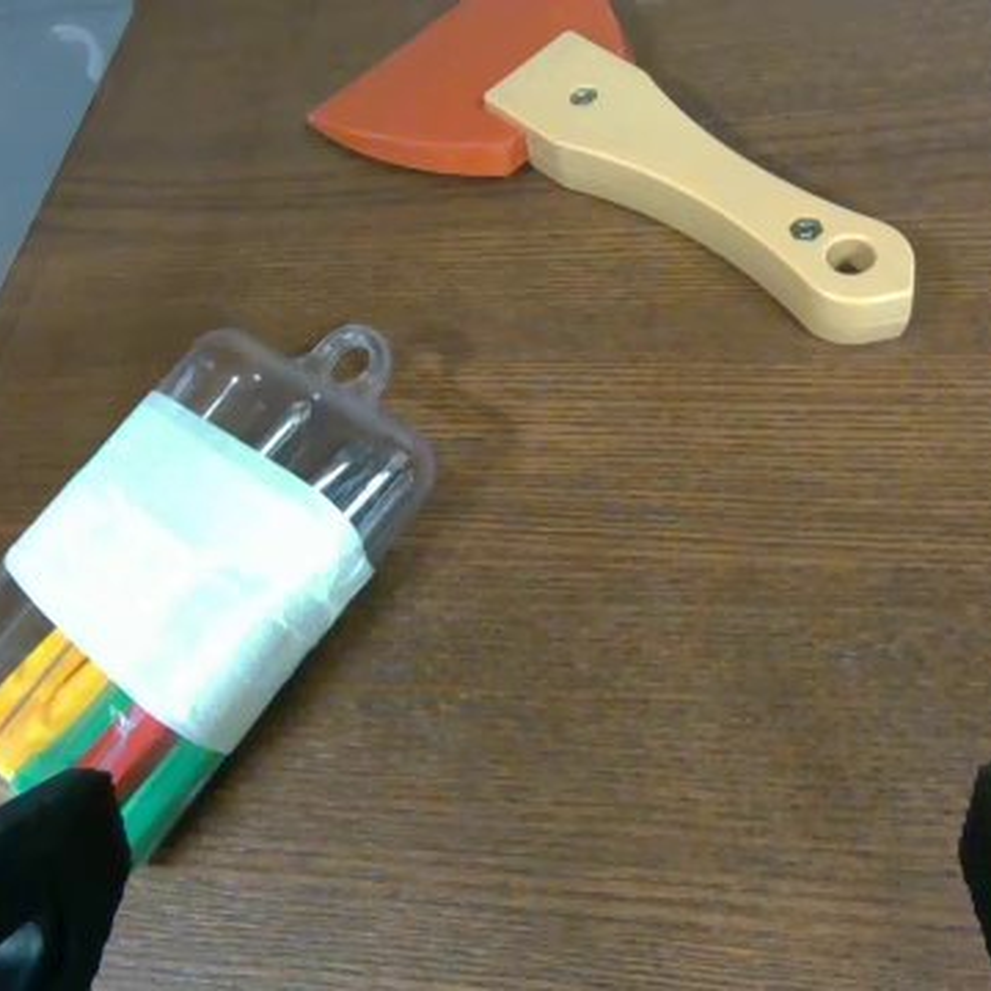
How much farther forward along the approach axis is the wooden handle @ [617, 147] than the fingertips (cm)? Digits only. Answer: 17.3
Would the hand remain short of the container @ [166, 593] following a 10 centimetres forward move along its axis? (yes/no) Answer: No.
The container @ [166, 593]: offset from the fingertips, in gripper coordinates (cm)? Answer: left by 7.6, then down by 2.4, then forward by 8.1
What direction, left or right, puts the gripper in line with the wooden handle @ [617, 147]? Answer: right
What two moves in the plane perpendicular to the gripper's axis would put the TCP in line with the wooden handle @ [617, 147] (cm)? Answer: right by 1.8, then up by 5.2
